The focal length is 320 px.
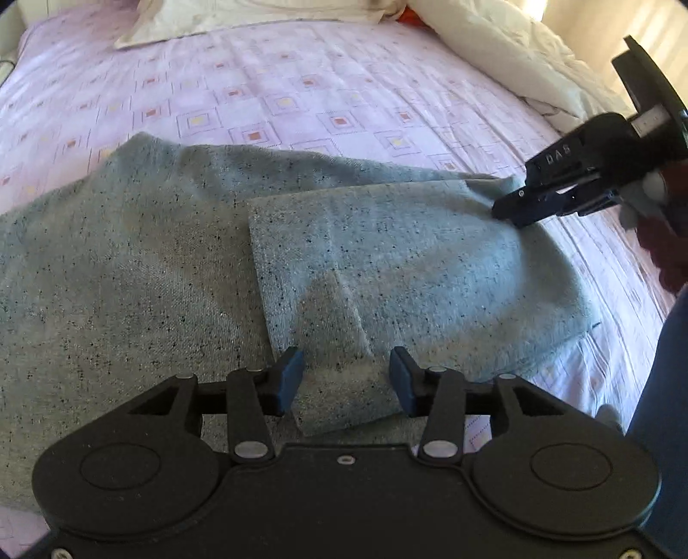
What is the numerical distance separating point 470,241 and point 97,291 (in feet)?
0.778

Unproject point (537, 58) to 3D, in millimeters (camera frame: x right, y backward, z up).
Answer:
(385, -445, 453)

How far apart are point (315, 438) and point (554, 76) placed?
27.59 inches

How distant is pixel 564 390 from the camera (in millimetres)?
189

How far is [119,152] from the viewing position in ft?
0.581

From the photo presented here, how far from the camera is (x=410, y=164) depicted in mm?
271

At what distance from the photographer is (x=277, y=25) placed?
1.344ft

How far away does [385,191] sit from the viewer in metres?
0.205

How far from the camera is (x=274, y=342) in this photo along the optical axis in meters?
0.147

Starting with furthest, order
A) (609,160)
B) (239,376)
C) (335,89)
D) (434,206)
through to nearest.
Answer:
(335,89) → (434,206) → (609,160) → (239,376)

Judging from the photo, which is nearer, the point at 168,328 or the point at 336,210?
the point at 168,328

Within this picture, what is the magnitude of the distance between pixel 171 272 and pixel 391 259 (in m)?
0.126

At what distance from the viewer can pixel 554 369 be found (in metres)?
0.195

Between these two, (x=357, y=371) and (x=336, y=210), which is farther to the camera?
(x=336, y=210)

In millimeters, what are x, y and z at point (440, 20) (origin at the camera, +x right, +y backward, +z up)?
(204, -507, 572)

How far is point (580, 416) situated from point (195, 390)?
0.351 ft

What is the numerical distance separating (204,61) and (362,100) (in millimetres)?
203

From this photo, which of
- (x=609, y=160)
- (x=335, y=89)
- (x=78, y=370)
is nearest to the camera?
(x=78, y=370)

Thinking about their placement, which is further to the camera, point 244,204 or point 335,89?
point 335,89

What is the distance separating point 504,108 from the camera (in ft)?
1.403

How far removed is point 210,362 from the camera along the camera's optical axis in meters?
0.142

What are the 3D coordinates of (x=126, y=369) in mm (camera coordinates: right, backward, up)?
(-107, -125, -42)

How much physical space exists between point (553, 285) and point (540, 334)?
4.8cm
